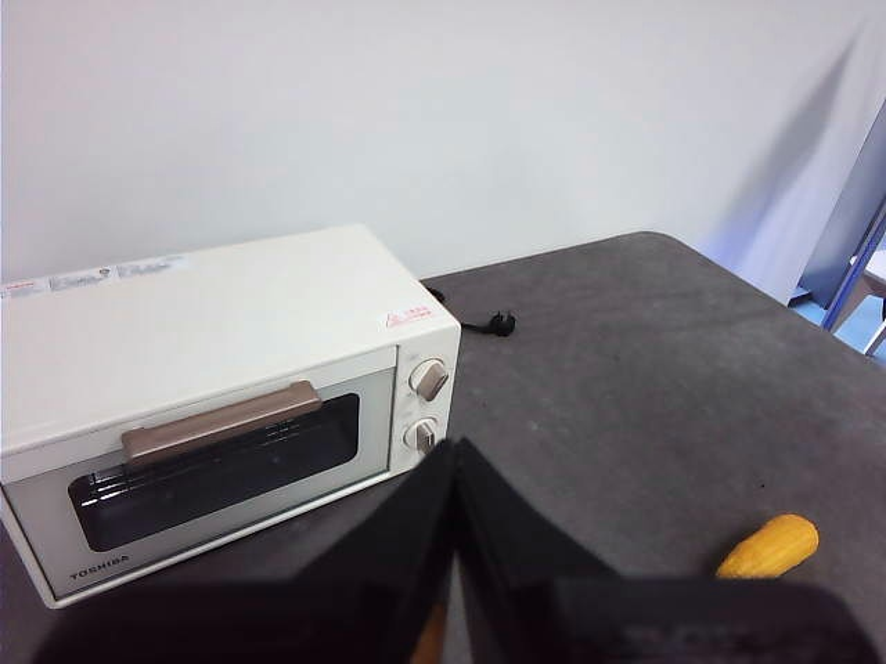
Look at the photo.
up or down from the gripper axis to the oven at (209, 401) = down
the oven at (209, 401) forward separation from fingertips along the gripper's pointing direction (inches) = 12
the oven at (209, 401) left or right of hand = left
